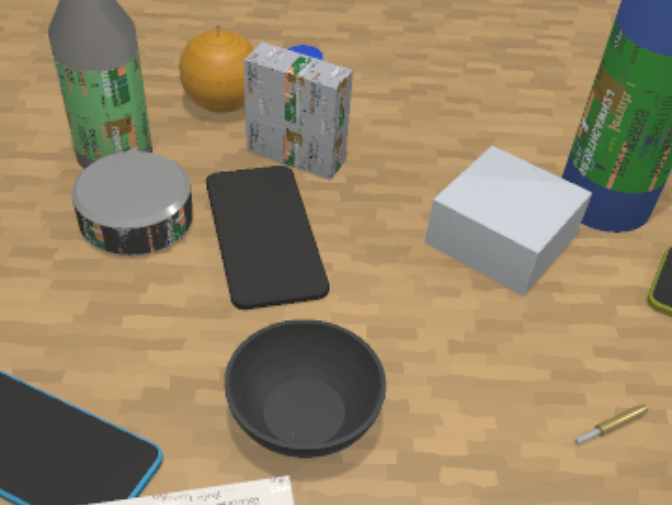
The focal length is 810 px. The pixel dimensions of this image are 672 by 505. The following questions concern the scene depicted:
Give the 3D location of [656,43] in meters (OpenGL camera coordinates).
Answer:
(0.205, 0.132, -0.539)

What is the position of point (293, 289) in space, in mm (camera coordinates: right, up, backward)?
(-30, -27, -568)

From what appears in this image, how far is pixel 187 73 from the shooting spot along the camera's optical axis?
69.0cm

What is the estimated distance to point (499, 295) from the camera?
587 mm

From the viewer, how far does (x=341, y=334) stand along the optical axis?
1.666ft

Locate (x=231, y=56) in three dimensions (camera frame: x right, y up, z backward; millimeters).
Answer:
(-86, 158, -683)

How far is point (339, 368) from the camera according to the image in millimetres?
514

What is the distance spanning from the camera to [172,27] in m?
0.824

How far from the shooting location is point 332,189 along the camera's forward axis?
2.168 feet

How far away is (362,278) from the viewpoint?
59.1 cm

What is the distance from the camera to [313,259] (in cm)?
59.0

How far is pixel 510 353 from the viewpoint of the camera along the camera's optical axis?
54.8cm
